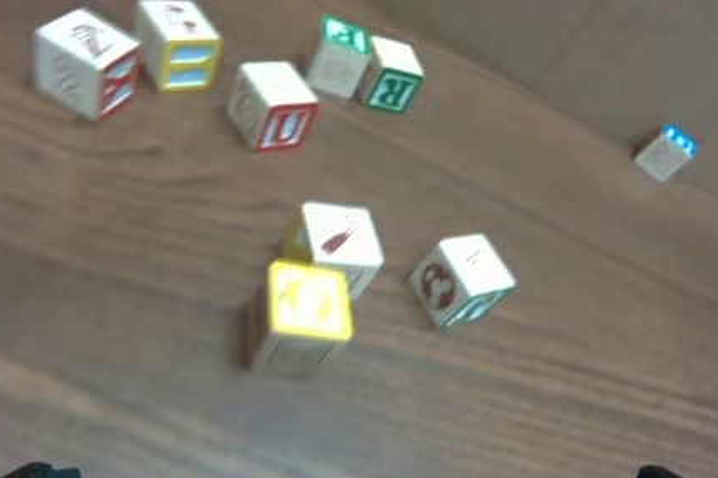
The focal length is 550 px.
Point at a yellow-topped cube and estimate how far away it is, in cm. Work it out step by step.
Pixel: (300, 330)
Edges: (300, 263), (300, 372)
Apparent size = 372 - 263 = 109 px
Physical size ≈ 4.1 cm
Depth = focal length * physical size / apparent size = 550 * 4.1 / 109 = 20.7 cm
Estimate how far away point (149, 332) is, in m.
0.199
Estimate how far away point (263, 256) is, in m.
0.241
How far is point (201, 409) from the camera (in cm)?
19.1
